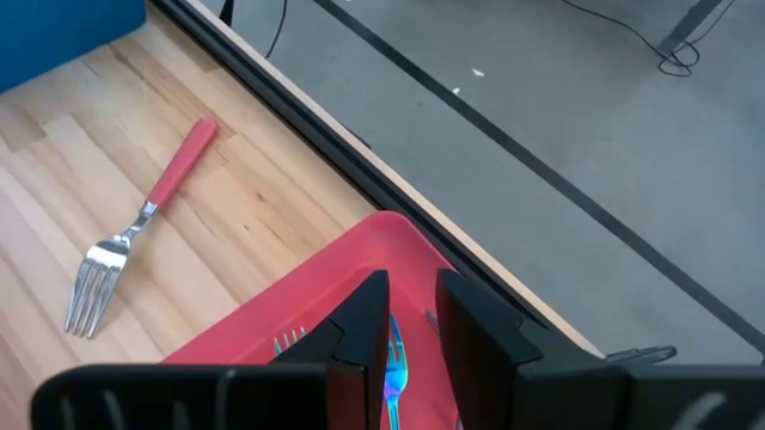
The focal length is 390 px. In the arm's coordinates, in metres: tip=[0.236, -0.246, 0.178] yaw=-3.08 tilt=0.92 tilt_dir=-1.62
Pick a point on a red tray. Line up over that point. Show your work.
Red tray: at (384, 244)
Spot straight below the gripper: (357, 384)
Offset right in the picture ≈ 0.014 m
Offset up in the picture ≈ 0.092 m
Picture right, in the arm's axes = (cos(yaw), sin(yaw)) = (cos(-3.08), sin(-3.08)) = (-0.998, -0.062)
Picture up, in the arm's axes = (-sin(yaw), cos(yaw)) = (0.062, -0.998)
Move = offset right · picture right + offset up · picture up = 0.014 · (-0.998, -0.062) + 0.092 · (0.062, -0.998) = (-0.008, -0.093) m
New position = tip + move = (0.236, -0.246) + (-0.008, -0.093) = (0.228, -0.339) m
Length of the move = √((-0.008)² + (-0.093)²) = 0.093 m
Lined up to begin with (within 0.02 m)? 0.093 ≥ 0.02, so no
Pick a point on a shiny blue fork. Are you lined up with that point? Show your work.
Shiny blue fork: at (397, 372)
Spot straight below the gripper: (357, 384)
Offset right in the picture ≈ 0.023 m
Offset up in the picture ≈ 0.005 m
Picture right, in the arm's axes = (cos(yaw), sin(yaw)) = (cos(-3.08), sin(-3.08)) = (-0.998, -0.062)
Picture up, in the arm's axes = (-sin(yaw), cos(yaw)) = (0.062, -0.998)
Move = offset right · picture right + offset up · picture up = 0.023 · (-0.998, -0.062) + 0.005 · (0.062, -0.998) = (-0.023, -0.006) m
New position = tip + move = (0.236, -0.246) + (-0.023, -0.006) = (0.213, -0.252) m
Length of the move = √((-0.023)² + (-0.006)²) = 0.024 m
Lined up (within 0.02 m)? 0.024 ≥ 0.02, so no
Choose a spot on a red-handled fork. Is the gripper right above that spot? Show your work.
Red-handled fork: at (102, 266)
Spot straight below the gripper: (357, 384)
Offset right in the picture ≈ -0.174 m
Offset up in the picture ≈ 0.064 m
Picture right, in the arm's axes = (cos(yaw), sin(yaw)) = (cos(-3.08), sin(-3.08)) = (-0.998, -0.062)
Picture up, in the arm's axes = (-sin(yaw), cos(yaw)) = (0.062, -0.998)
Move = offset right · picture right + offset up · picture up = -0.174 · (-0.998, -0.062) + 0.064 · (0.062, -0.998) = (0.178, -0.053) m
New position = tip + move = (0.236, -0.246) + (0.178, -0.053) = (0.414, -0.299) m
Length of the move = √(0.178² + (-0.053)²) = 0.186 m
Lined up (within 0.02 m)? 0.186 ≥ 0.02, so no
